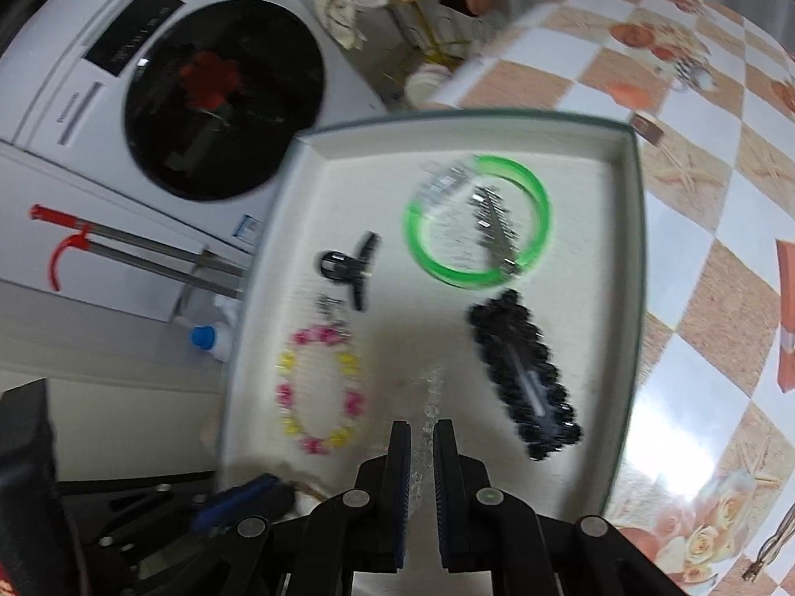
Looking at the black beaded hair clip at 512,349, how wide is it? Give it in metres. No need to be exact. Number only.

0.03

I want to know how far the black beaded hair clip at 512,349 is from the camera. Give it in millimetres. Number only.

155

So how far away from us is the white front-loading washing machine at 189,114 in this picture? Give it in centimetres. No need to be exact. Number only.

45

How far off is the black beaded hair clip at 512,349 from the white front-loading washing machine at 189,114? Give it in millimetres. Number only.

754

